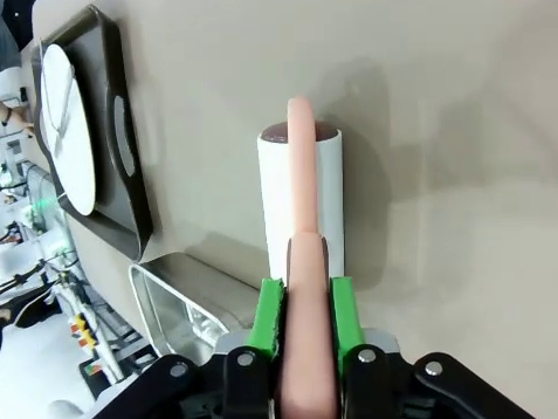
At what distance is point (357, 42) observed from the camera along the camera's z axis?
205 millimetres

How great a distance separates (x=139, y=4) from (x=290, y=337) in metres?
0.35

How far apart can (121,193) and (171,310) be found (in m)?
0.17

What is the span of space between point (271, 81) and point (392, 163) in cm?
9.6

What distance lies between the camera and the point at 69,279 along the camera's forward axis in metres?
2.03

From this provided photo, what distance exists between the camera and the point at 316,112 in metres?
0.24

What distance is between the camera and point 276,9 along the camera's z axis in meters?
0.24

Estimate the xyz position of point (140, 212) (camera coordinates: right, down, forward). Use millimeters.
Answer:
(-151, 4, 447)

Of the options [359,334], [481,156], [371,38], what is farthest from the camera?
[371,38]

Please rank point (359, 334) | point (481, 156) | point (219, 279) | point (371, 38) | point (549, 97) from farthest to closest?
point (219, 279) → point (371, 38) → point (481, 156) → point (549, 97) → point (359, 334)

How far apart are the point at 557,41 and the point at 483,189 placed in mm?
76

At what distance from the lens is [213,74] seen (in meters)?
0.30

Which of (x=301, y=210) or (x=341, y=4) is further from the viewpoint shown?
(x=341, y=4)

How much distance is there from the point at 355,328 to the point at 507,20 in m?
0.14

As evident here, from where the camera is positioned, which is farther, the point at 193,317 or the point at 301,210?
the point at 193,317

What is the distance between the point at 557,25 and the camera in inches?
5.15

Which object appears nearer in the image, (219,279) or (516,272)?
(516,272)

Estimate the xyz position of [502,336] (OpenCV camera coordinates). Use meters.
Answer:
(0.117, 0.069, 0.196)

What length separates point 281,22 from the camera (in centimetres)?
23.7

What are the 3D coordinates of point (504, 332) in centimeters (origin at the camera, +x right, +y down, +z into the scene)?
(11.7, 6.6, 19.5)

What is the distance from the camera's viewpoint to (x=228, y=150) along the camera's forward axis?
1.035 feet

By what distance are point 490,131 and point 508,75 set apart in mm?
27

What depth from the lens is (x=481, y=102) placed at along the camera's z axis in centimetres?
16.8
